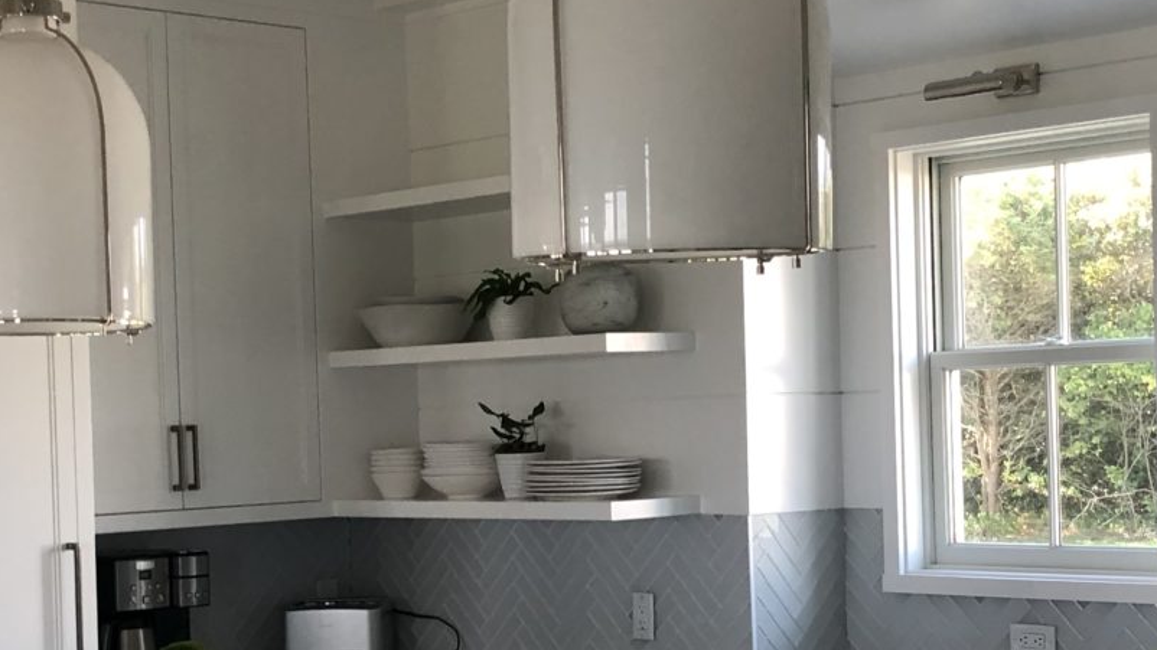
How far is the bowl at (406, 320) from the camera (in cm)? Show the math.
Edges: (362, 328), (467, 319)
True size ≈ 29.1 cm
Size in pixels = √((467 - 362)² + (328 - 319)²) = 105 px
Focal length ≈ 2240 px
Distance = focal length × true size / size in pixels = 2240 × 29.1 / 105 = 620.8 cm
